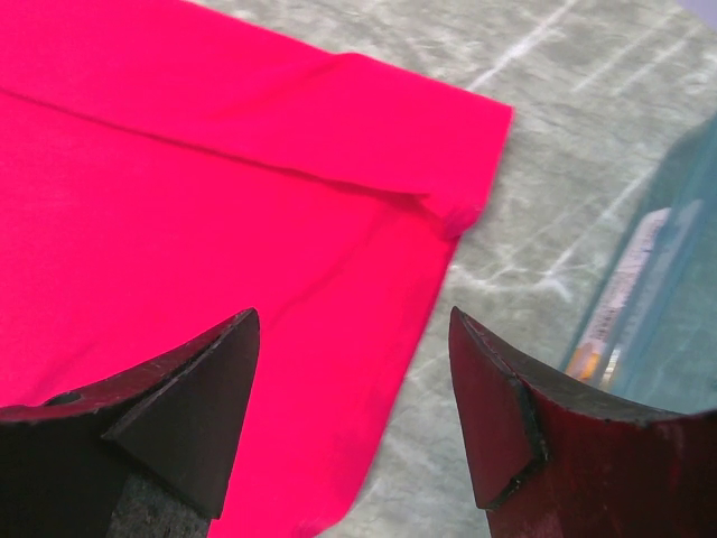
Input: How close are the fingertips to the cloth at x=205, y=167, distance-wise, in centimeters? Format: JSON
Output: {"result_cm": 15.5}
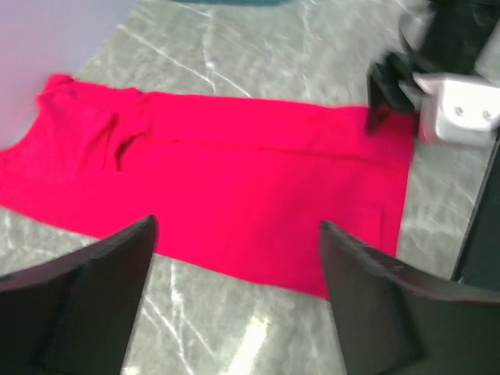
Input: How close are the fingertips to the red cloth at x=240, y=177, distance-wise, in centimeters? Format: JSON
Output: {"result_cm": 26.8}
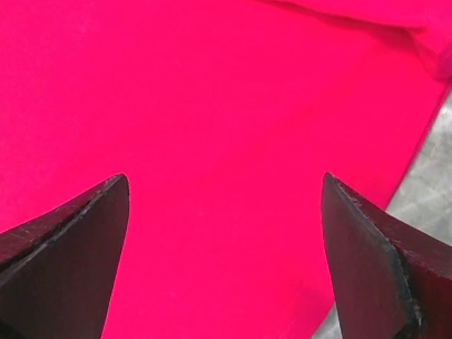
Input: How close are the fingertips to the cloth at x=223, y=35, distance-wise, in centimeters? Format: JSON
Output: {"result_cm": 14.6}
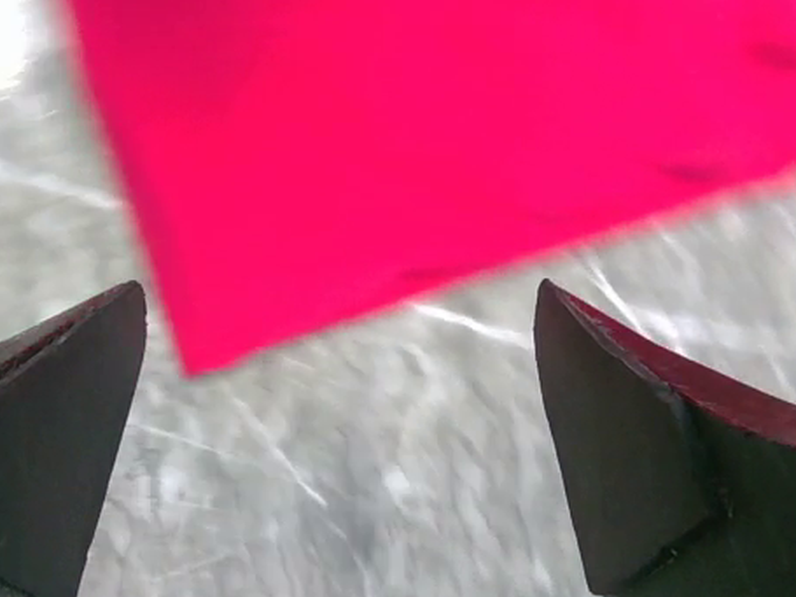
Input: How close are the fingertips to the red cloth at x=410, y=46, distance-wise, in centimeters? Format: JSON
Output: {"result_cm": 14.1}
